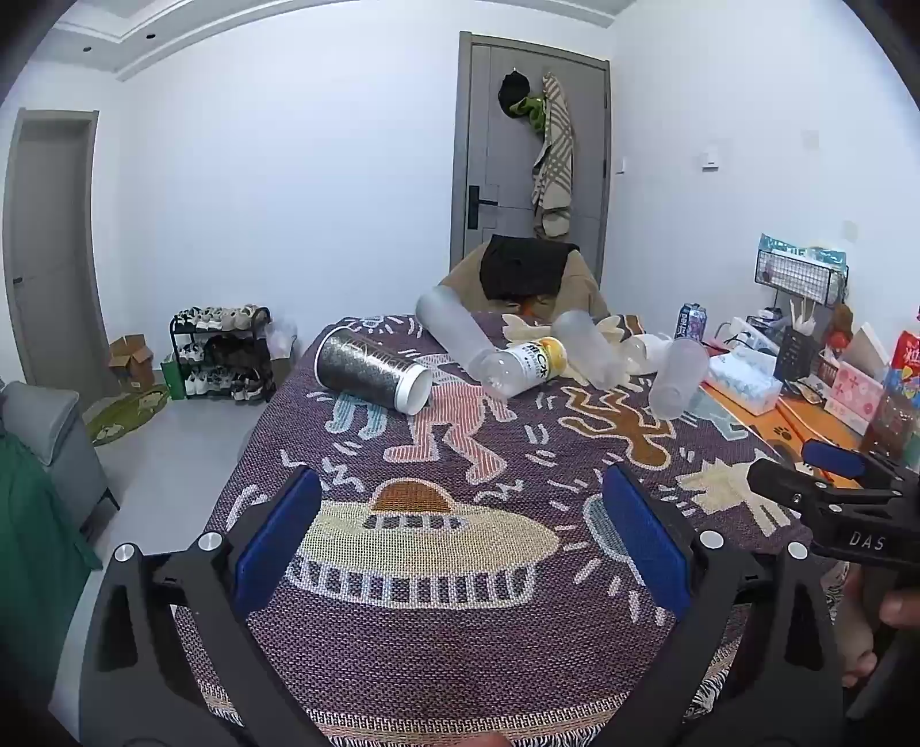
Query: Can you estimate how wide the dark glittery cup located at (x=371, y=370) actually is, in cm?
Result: 6.7 cm
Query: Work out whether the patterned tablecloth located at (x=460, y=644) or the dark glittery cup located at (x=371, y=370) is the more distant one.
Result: The dark glittery cup
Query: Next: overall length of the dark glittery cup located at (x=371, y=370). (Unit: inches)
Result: 6.1 in
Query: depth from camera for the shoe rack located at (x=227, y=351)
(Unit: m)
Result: 1.679 m
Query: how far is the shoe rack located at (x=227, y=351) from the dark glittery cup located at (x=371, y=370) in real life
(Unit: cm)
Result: 175.0 cm
